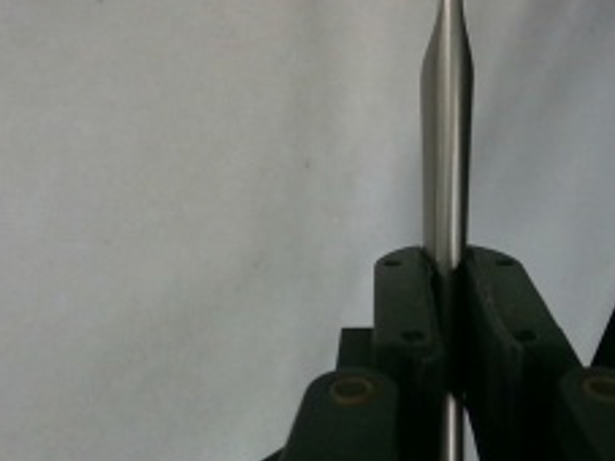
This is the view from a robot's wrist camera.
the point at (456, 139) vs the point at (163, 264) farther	point at (163, 264)
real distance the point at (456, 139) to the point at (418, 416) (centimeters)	4.3
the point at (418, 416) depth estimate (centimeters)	6.5
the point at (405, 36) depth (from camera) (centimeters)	14.1
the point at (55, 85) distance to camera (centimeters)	13.5
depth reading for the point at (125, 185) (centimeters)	13.6
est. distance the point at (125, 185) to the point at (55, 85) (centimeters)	2.5
